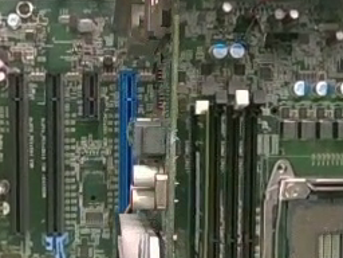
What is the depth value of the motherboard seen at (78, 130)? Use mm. 294
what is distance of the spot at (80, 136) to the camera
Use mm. 294
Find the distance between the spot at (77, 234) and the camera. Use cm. 29.4
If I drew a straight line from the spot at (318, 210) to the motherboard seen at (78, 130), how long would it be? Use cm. 14.3
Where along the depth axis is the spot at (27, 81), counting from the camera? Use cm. 29.0
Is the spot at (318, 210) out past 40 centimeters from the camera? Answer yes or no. no
